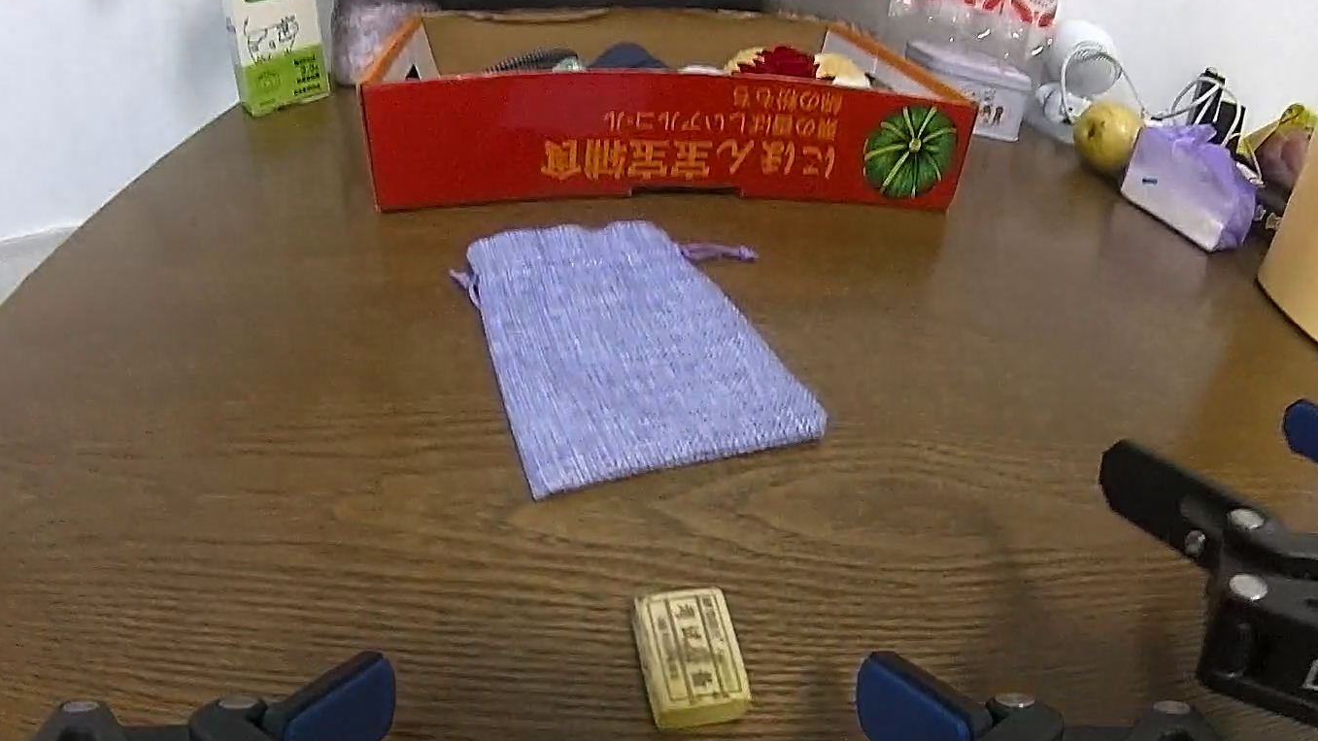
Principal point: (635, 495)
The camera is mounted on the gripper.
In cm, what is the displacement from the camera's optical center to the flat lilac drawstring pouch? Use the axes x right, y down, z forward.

(0.3, -4.1, 24.9)

